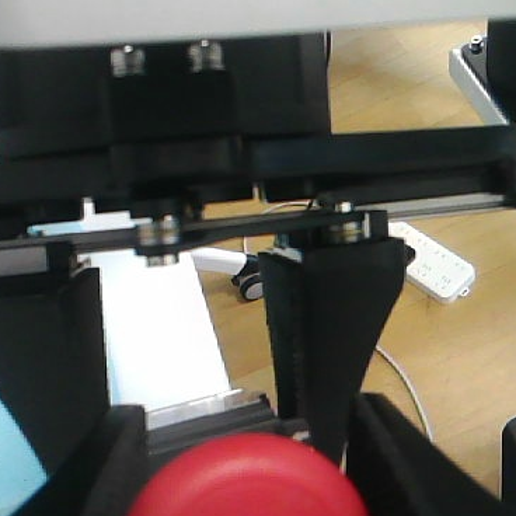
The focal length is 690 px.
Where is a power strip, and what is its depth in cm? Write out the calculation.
Location: (445, 275)
Endpoints: (412, 282), (438, 244)
Apparent size = √((438 - 412)² + (282 - 244)²) = 46 px
Physical size ≈ 8.7 cm
Depth = focal length × physical size / apparent size = 690 × 8.7 / 46 = 130.5 cm
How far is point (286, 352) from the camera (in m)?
0.166
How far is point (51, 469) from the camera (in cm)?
14.2
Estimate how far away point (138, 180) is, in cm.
11.6
